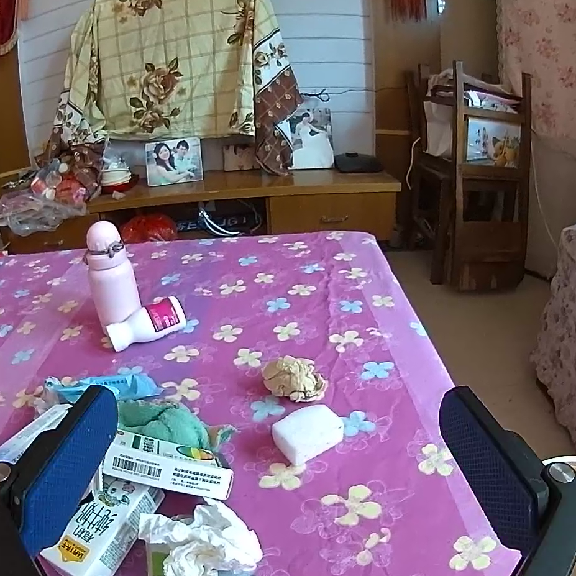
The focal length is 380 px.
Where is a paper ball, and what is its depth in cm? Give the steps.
Position in the image: (292, 378)
Endpoints: (261, 374), (326, 384)
Size in pixels = √((326 - 261)² + (384 - 374)²) = 66 px
Real size ≈ 7.2 cm
Depth = focal length · real size / size in pixels = 380 · 7.2 / 66 = 41.5 cm
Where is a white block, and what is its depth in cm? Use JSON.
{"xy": [308, 434], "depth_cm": 33.0}
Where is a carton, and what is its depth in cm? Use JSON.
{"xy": [96, 537], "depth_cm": 22.3}
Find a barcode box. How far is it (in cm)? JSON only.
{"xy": [170, 465], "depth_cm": 26.8}
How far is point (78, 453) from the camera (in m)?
0.083
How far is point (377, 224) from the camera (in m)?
1.557
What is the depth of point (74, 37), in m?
1.263
